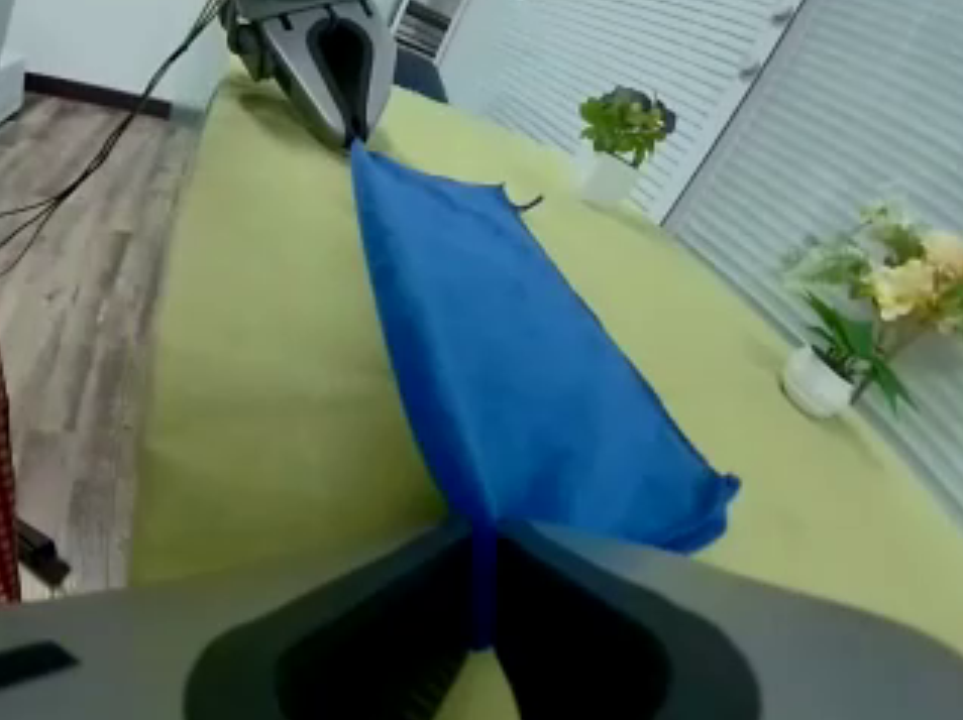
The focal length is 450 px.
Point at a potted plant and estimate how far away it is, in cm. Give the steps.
Position in the image: (625, 122)
Edges: (626, 89), (626, 195)
Apparent span = 195 − 89 = 106 px
True span ≈ 13.3 cm
Depth = focal length × true span ÷ apparent span = 450 × 13.3 ÷ 106 = 56.5 cm
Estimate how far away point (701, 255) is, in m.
0.642
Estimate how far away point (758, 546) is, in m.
0.170
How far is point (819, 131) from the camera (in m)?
0.506
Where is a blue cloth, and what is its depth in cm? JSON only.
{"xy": [522, 358], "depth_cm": 18.5}
